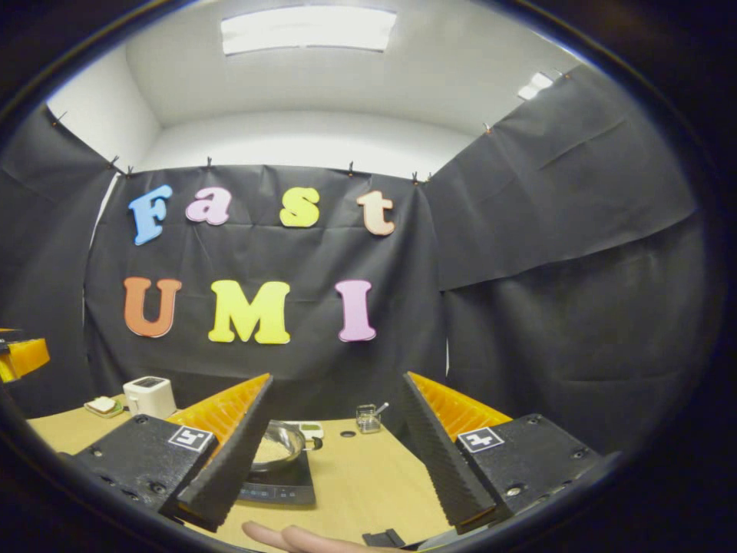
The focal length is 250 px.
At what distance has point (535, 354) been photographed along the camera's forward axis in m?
0.664

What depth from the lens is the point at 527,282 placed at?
29.54 inches

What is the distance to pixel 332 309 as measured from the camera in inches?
42.34

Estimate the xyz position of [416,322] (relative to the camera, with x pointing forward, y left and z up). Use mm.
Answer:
(1120, -228, -239)

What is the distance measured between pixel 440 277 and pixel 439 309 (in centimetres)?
17.9

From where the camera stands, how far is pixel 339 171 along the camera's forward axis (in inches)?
53.99

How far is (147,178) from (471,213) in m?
1.818

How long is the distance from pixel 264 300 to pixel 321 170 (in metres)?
0.925

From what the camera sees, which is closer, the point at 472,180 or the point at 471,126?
the point at 472,180

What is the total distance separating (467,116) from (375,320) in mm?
3035

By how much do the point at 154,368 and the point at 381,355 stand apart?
3.481 ft

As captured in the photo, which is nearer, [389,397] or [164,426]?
[164,426]

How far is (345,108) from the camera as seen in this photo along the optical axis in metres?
2.189

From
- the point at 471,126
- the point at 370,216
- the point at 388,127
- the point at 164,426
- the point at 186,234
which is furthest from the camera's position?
the point at 471,126

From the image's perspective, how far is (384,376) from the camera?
1.033m

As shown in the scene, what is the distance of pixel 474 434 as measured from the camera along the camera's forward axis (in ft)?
0.242

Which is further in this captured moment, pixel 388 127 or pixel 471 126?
pixel 471 126

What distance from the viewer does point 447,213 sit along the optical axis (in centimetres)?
120.1

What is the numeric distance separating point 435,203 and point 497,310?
763 mm

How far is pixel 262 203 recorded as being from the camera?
114.8 cm

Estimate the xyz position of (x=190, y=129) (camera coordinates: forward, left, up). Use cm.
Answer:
(166.0, 183.9, 186.2)

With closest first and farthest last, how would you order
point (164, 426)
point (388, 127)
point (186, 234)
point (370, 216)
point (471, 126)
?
point (164, 426) < point (186, 234) < point (370, 216) < point (388, 127) < point (471, 126)

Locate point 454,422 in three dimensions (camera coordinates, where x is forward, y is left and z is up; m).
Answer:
(0.096, -0.045, -0.080)
